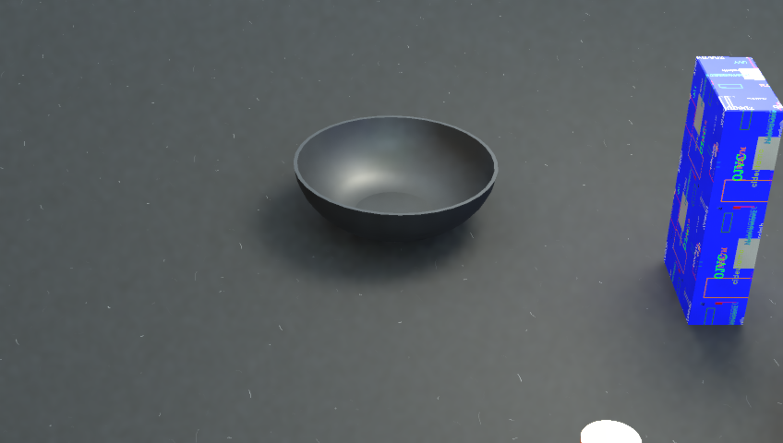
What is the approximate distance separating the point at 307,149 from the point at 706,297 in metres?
0.344

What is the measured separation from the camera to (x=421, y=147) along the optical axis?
1.145 m

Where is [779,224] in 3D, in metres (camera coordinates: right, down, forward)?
(0.321, 0.003, 1.108)

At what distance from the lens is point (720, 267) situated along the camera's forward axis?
95.6 cm

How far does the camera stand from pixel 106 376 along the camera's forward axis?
0.913 meters

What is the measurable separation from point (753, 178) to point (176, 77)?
0.617 meters

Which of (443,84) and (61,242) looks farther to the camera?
(443,84)

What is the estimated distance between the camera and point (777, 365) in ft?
3.097

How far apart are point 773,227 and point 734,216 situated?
0.186 metres

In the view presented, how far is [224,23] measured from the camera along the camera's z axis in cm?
143.0

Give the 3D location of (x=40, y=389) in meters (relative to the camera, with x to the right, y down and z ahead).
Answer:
(-0.236, 0.112, 0.899)

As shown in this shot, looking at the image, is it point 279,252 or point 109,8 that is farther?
point 109,8

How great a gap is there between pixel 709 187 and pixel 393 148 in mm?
312

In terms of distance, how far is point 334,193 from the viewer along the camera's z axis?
1111 mm

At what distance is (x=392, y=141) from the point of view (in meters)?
1.148

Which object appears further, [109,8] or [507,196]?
[109,8]

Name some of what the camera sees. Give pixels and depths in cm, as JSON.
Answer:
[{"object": "bowl", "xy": [395, 176], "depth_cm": 114.0}]

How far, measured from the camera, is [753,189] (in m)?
0.923
